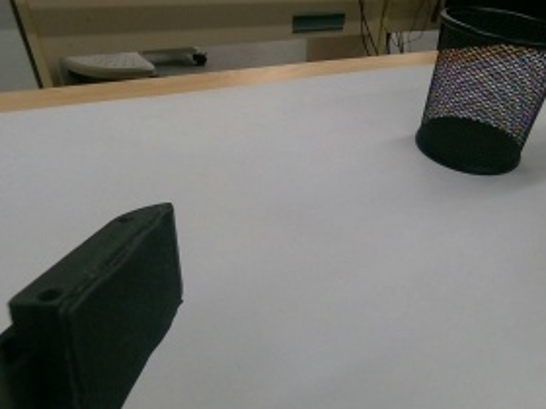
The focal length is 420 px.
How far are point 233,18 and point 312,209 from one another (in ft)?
4.281

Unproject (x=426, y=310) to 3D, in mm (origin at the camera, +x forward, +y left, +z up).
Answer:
(197, -74, -51)

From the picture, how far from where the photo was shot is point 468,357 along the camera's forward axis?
17.7cm

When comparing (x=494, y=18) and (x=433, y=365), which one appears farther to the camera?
(x=494, y=18)

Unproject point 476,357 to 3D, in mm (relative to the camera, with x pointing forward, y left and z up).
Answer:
(177, -89, -67)

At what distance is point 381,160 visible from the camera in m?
0.307

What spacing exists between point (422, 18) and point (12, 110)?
158.2cm

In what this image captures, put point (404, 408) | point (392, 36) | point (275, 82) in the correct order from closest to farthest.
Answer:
point (404, 408), point (275, 82), point (392, 36)

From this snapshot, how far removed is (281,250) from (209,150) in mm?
115

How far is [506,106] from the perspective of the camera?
0.866 ft

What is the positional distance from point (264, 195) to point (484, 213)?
0.142 metres

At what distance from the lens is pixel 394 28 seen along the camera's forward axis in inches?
62.27

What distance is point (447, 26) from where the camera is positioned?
0.268m

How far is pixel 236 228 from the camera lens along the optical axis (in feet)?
0.807

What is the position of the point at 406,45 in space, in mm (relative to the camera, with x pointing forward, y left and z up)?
(1621, -532, 635)

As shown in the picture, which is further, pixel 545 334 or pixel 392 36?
pixel 392 36

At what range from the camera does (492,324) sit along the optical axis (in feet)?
0.624

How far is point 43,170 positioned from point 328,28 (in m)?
1.428

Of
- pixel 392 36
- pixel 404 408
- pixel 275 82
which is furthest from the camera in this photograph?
pixel 392 36

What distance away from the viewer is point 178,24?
1.354 meters

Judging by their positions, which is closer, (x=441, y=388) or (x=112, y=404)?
(x=112, y=404)

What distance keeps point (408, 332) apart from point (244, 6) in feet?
4.594

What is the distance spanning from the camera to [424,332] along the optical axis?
0.617 ft
